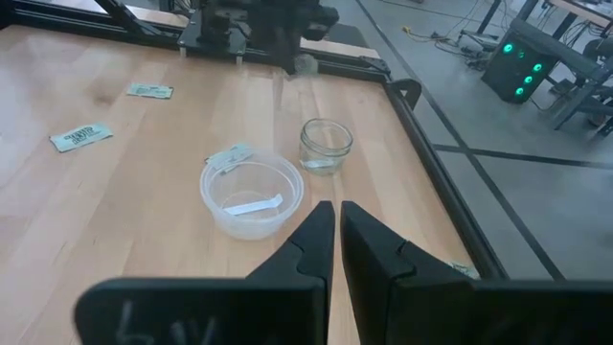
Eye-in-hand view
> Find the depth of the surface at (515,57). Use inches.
Somewhere near 114.8 inches.
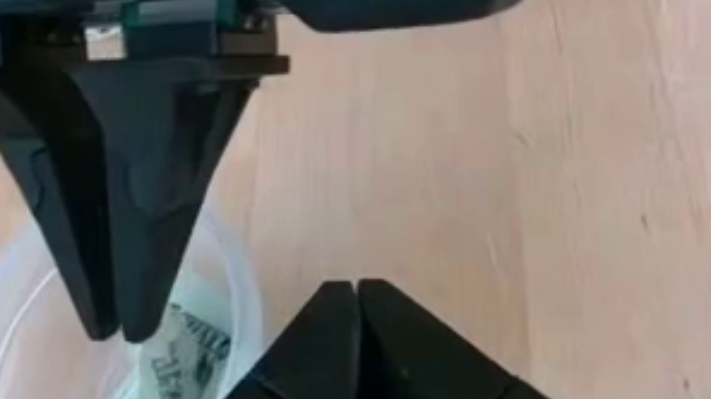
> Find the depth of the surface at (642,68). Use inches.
Somewhere near 9.8 inches.
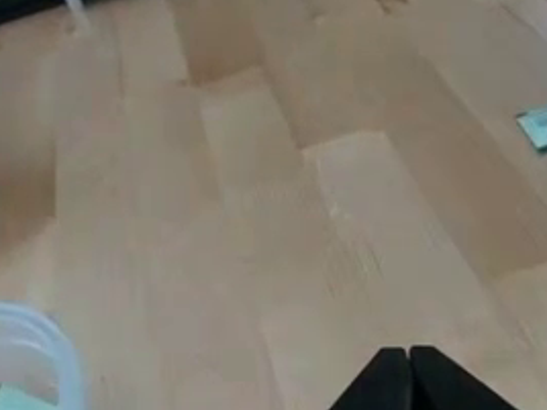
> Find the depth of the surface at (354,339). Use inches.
Somewhere near 10.3 inches.
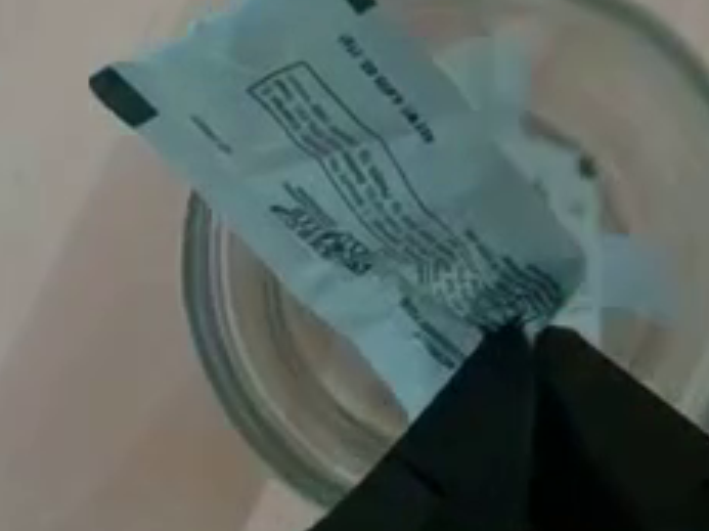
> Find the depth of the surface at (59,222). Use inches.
Somewhere near 6.4 inches.
